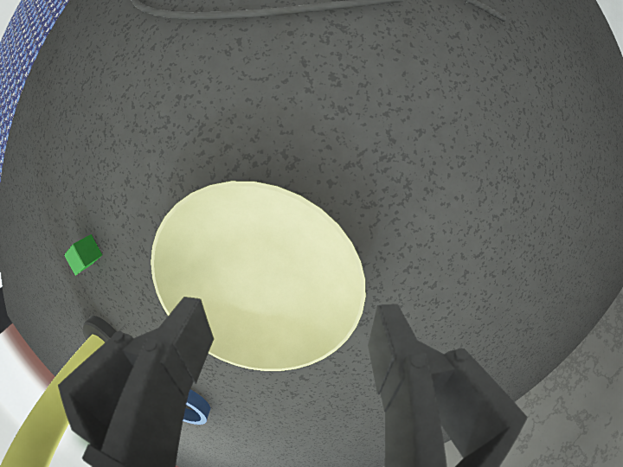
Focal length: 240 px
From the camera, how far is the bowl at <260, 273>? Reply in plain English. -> The bowl at <260, 273> sits 20.3 cm from the camera.
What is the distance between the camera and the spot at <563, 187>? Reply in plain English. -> The range from the camera to the spot at <563, 187> is 16.8 cm.
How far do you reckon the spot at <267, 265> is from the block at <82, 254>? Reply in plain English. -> The spot at <267, 265> and the block at <82, 254> are 21.1 cm apart.
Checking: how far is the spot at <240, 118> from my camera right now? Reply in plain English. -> From where the picture was taken, the spot at <240, 118> is about 16.4 cm away.
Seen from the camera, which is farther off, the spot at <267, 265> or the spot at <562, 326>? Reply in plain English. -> Of the two, the spot at <267, 265> and the spot at <562, 326>, the farther is the spot at <562, 326>.
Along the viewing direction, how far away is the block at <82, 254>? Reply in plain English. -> Seen from the camera, the block at <82, 254> lies at a depth of 17.9 cm.
